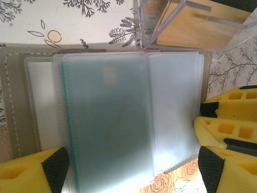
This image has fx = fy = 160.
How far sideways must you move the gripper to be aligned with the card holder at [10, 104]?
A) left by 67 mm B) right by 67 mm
A)
